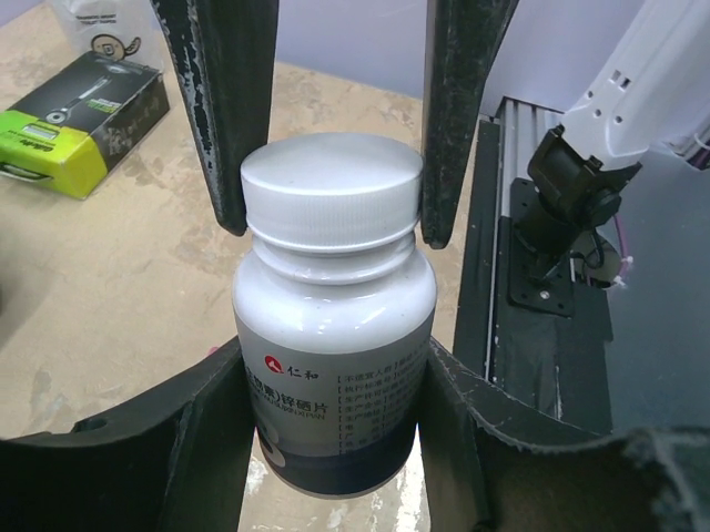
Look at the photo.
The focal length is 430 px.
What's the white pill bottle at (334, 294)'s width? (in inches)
1.8

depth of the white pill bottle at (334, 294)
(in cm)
8.9

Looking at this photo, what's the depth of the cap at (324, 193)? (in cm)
7.7

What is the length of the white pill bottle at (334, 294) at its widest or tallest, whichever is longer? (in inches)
3.9

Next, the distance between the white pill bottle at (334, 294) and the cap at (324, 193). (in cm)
2.2

